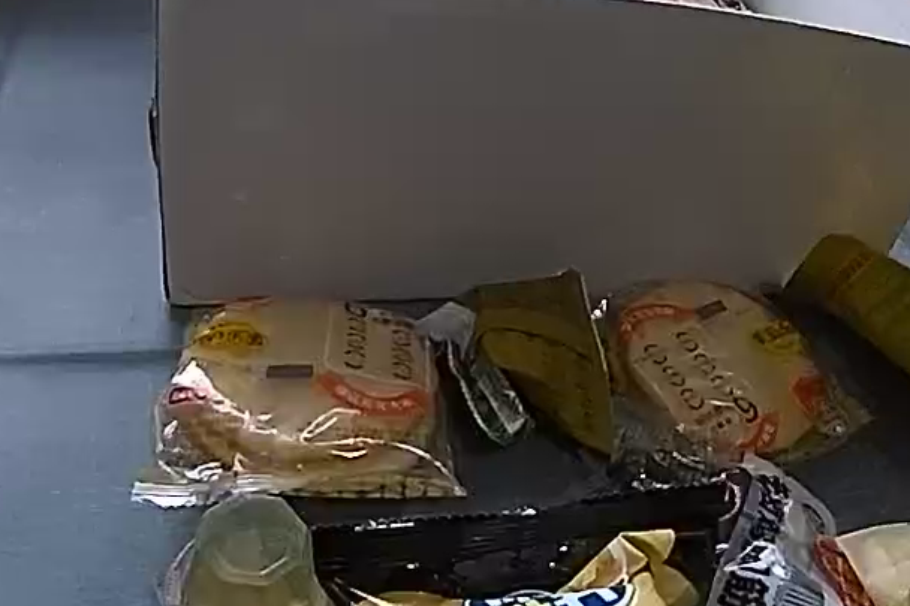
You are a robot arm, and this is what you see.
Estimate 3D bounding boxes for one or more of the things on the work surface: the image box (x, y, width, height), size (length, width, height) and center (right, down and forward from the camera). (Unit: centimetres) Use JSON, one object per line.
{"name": "olive green snack packet", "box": [465, 269, 150, 189], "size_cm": [5.9, 4.3, 3.2], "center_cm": [2.5, 1.9, 28.7]}
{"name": "packaged round bread", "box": [606, 281, 258, 184], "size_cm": [7.5, 7.2, 2.1], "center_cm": [9.1, 2.6, 30.5]}

